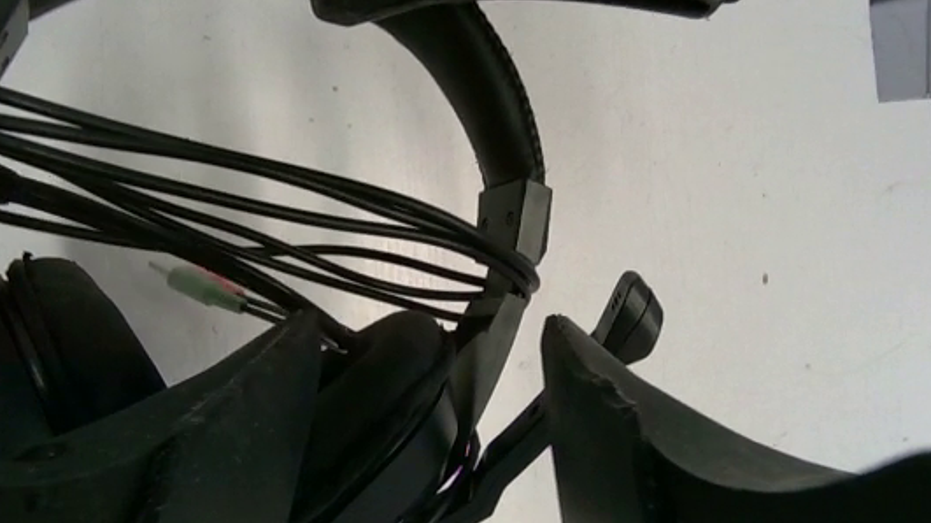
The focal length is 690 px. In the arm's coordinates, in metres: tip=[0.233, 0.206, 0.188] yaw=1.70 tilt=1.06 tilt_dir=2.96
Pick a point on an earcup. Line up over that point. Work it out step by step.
Earcup: pixel (93, 369)
Going straight down, the gripper lands at: (380, 330)
Gap right in the picture: about -0.064 m
Gap up in the picture: about -0.008 m
Picture right, in the arm's axes = (cos(yaw), sin(yaw)) = (cos(1.70), sin(1.70)) = (-0.129, 0.992)
Picture up, in the arm's axes = (-sin(yaw), cos(yaw)) = (-0.992, -0.129)
Move = gap right * picture right + gap up * picture up = -0.064 * (-0.129, 0.992) + (-0.008) * (-0.992, -0.129) = (0.016, -0.062) m
Target = tip + move = (0.233, 0.206) + (0.016, -0.062) = (0.249, 0.144) m
Length of the move = sqrt(0.016^2 + (-0.062)^2) = 0.064 m
Lined up to begin with (within 0.02 m)? 0.064 >= 0.02, so no
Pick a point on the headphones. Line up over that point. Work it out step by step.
Headphones: pixel (30, 360)
Going straight down, the gripper lands at: (380, 330)
Gap right in the picture: about -0.074 m
Gap up in the picture: about -0.006 m
Picture right, in the arm's axes = (cos(yaw), sin(yaw)) = (cos(1.70), sin(1.70)) = (-0.129, 0.992)
Picture up, in the arm's axes = (-sin(yaw), cos(yaw)) = (-0.992, -0.129)
Move = gap right * picture right + gap up * picture up = -0.074 * (-0.129, 0.992) + (-0.006) * (-0.992, -0.129) = (0.015, -0.073) m
Target = tip + move = (0.233, 0.206) + (0.015, -0.073) = (0.248, 0.133) m
Length of the move = sqrt(0.015^2 + (-0.073)^2) = 0.075 m
Lined up to begin with (within 0.02 m)? 0.075 >= 0.02, so no
